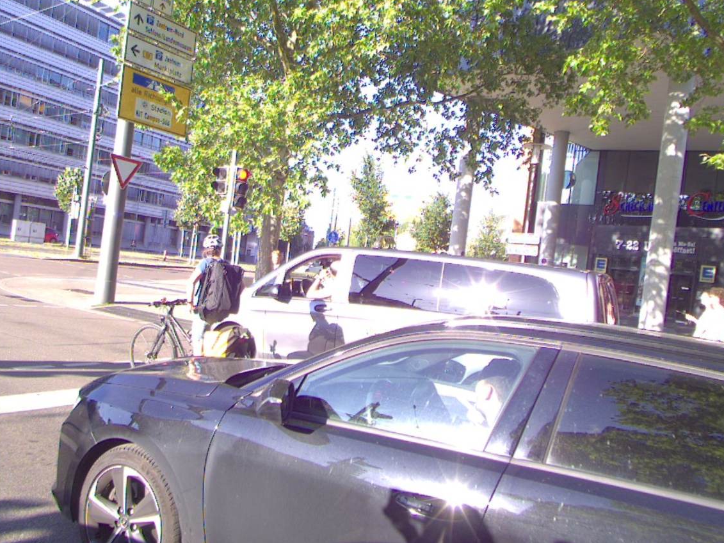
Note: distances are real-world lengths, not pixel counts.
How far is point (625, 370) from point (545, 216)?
35.5 metres

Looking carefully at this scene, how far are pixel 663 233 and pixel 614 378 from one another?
23.9 meters

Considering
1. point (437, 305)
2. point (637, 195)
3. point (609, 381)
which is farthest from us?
point (637, 195)

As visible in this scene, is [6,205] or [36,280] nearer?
[36,280]

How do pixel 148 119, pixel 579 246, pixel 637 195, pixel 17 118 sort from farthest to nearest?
pixel 17 118 → pixel 637 195 → pixel 579 246 → pixel 148 119

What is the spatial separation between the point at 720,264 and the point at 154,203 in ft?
208

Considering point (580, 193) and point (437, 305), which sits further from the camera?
point (580, 193)

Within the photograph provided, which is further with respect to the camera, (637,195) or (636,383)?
(637,195)

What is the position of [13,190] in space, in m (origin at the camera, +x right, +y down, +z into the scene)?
(-34.92, -7.85, 60.65)

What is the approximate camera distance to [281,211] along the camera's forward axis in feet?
50.7

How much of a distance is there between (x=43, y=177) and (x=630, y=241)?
5599cm

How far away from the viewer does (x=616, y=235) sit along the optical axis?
117 ft

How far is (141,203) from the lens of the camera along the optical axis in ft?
249

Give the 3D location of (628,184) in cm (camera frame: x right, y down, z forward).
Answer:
(1648, -525, 4084)

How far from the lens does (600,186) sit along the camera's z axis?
39.4 metres

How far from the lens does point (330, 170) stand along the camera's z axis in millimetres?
16113

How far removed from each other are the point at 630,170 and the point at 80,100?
55.1 metres

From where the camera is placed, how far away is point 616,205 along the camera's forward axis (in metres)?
36.7

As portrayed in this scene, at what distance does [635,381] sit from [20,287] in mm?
17292

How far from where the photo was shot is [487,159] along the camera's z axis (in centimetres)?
2032

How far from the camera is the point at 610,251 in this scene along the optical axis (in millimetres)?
35780

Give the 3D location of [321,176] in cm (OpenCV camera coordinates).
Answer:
(-100, -218, 1497)

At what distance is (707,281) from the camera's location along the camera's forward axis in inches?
1262
